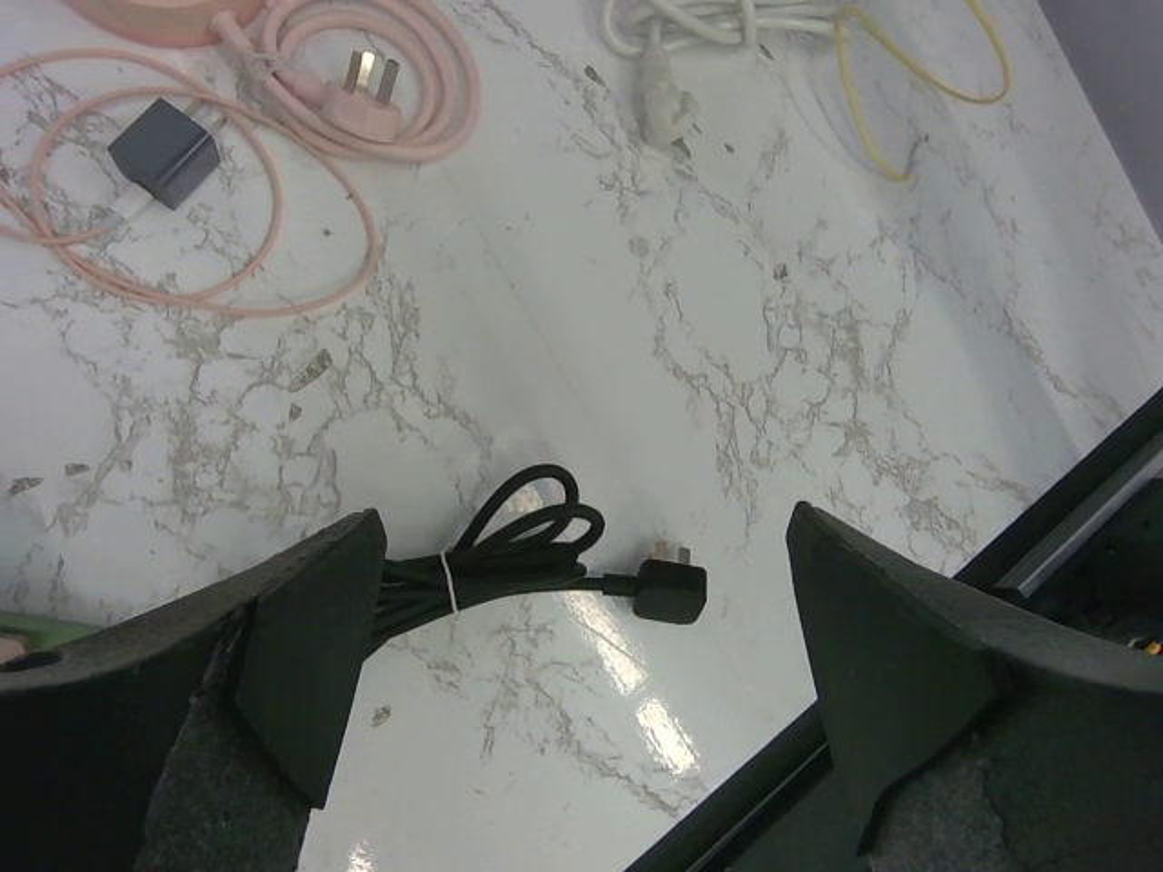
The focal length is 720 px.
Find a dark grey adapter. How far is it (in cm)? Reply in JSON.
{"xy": [164, 151], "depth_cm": 30.8}
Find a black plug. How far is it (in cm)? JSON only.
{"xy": [665, 589], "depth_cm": 35.5}
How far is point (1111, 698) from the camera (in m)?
0.058
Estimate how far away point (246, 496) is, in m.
0.328
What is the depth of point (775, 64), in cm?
46.6
